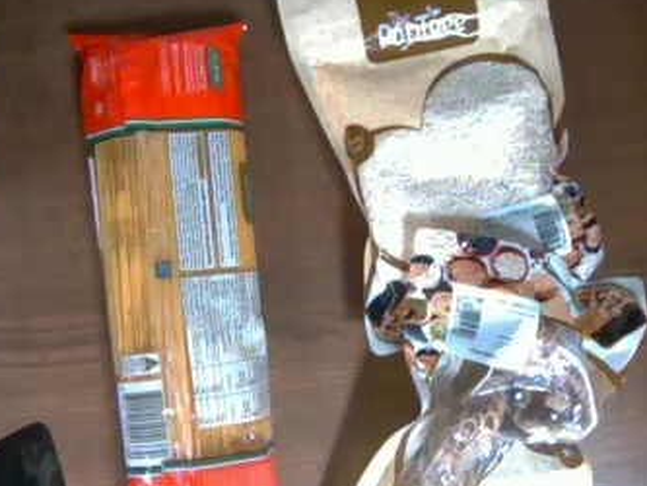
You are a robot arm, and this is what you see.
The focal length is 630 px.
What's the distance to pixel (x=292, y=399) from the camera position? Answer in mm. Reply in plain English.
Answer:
Close to 378 millimetres.
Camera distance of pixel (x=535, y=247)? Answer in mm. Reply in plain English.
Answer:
It's about 345 millimetres away.
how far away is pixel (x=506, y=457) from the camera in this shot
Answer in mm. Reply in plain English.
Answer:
349 millimetres from the camera.
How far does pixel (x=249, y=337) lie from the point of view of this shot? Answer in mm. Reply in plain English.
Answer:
That's 350 millimetres.
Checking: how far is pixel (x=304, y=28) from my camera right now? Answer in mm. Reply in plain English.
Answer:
367 millimetres, roughly.
